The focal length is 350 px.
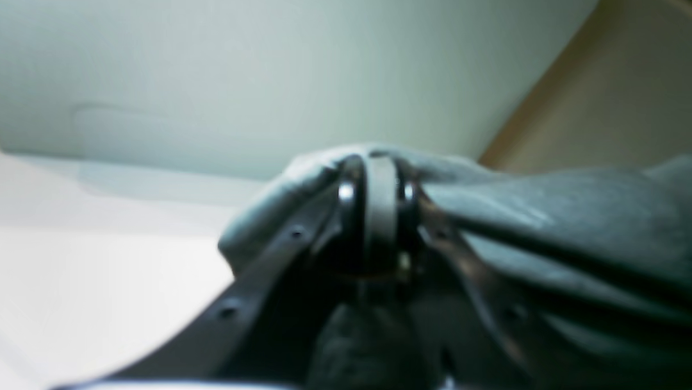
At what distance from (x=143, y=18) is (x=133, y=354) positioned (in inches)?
14.85

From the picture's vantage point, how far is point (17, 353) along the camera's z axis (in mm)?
364

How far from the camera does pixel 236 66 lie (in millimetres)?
473

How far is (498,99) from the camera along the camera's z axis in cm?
56.5

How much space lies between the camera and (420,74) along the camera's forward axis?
512 mm

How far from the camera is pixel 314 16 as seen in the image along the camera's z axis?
1.440 ft

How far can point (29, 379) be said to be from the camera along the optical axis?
35.1cm

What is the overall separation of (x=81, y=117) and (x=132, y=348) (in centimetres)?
32.0

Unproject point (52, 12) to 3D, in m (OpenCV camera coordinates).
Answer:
(-0.323, -0.201, 0.406)

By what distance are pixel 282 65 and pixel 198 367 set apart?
0.474 metres

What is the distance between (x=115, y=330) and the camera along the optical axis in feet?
1.313

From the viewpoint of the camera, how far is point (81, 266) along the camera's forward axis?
0.441 m

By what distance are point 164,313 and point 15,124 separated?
1.111ft

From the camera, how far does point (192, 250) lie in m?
0.493

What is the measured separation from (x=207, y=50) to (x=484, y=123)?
1.440 ft

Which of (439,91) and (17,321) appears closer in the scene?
(17,321)

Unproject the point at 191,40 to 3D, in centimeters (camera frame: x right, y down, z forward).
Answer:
(-18.8, -18.9, 44.2)

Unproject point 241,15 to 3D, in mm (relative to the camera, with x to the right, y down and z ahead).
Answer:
(-124, -214, 429)

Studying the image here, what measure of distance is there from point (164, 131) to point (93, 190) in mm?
129

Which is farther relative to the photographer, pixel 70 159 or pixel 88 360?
pixel 70 159

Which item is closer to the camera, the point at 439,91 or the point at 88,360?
the point at 88,360
